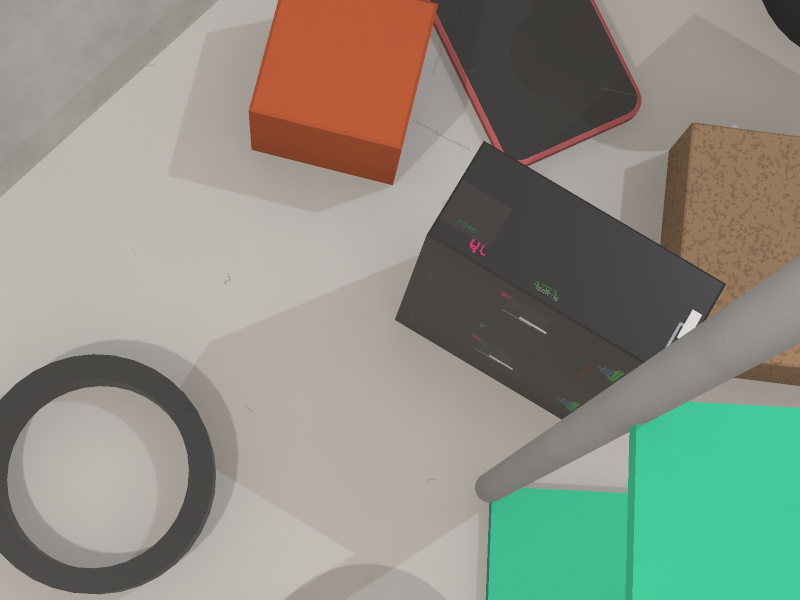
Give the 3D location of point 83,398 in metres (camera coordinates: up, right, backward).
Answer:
(-0.041, -0.132, -0.733)

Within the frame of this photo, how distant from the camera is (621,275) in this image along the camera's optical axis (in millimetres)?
579

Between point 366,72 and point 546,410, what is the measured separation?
16.3 cm

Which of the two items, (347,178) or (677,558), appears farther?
(347,178)

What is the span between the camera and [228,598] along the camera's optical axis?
2.371 ft

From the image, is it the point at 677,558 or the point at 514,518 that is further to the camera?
the point at 514,518

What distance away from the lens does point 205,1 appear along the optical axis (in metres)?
1.63

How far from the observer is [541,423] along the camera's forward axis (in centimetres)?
74.4

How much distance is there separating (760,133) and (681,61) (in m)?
0.07

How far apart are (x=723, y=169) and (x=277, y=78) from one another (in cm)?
18.6

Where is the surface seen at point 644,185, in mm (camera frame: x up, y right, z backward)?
(50, 107, -765)

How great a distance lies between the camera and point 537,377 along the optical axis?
27.19 inches

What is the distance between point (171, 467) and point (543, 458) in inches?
9.01

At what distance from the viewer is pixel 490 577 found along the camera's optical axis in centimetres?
72.2

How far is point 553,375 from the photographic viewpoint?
2.199ft

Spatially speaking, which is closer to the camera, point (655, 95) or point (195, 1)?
point (655, 95)

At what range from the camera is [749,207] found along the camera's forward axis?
71.7cm
